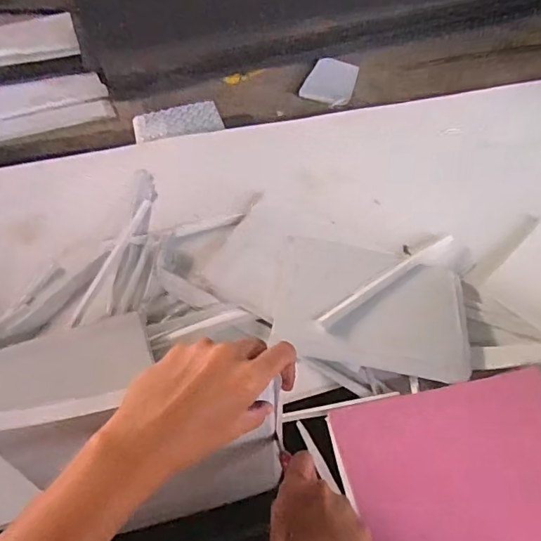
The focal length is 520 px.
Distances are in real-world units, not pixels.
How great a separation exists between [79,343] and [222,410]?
0.39 meters

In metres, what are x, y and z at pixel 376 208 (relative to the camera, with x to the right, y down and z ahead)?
(0.165, -0.096, 0.799)

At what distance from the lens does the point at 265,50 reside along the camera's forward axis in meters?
1.07

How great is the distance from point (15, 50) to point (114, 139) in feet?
1.28

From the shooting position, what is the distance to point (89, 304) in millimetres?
682

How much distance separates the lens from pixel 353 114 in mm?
916

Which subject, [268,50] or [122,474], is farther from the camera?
[268,50]

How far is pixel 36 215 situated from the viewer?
2.549 ft

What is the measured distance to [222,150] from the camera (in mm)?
856

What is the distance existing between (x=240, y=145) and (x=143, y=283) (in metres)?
0.30

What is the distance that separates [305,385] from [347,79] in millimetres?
749

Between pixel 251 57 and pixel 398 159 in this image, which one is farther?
pixel 251 57

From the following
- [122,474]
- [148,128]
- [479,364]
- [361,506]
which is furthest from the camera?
[148,128]

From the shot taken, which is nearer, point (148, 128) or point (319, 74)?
point (148, 128)

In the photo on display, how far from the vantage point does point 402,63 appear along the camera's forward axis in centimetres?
116.5

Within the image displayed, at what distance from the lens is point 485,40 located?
3.976ft

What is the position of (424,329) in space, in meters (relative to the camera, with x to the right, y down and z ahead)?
(0.190, 0.073, 0.641)

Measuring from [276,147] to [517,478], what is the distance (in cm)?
58.0

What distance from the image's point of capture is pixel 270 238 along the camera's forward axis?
28.85 inches

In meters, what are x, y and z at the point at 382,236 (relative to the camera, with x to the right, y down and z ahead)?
(0.167, -0.051, 0.771)

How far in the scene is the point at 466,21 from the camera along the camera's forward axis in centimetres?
117.0

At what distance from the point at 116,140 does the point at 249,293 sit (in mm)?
507

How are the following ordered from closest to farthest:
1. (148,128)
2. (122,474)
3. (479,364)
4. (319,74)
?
(122,474) < (479,364) < (148,128) < (319,74)
